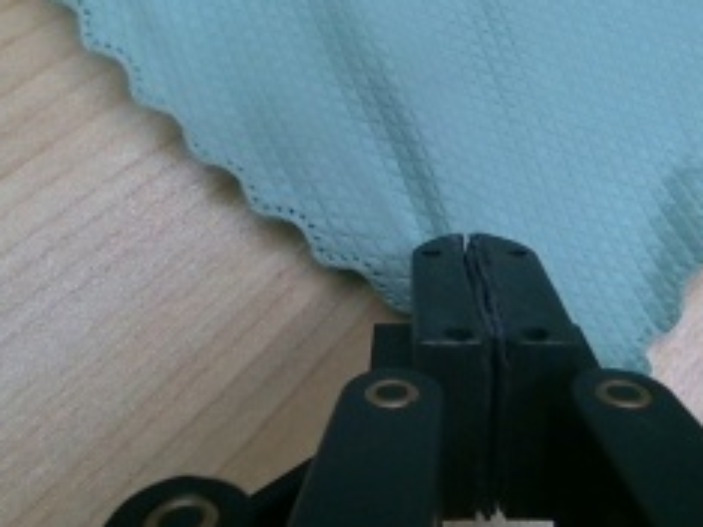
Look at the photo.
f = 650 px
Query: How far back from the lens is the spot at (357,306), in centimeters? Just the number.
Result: 11
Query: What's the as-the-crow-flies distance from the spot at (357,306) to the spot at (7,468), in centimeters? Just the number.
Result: 6
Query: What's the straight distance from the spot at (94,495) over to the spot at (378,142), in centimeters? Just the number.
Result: 7
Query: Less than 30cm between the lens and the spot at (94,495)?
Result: Yes
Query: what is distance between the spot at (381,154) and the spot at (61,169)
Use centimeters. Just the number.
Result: 6
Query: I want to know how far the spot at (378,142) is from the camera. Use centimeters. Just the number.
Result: 11
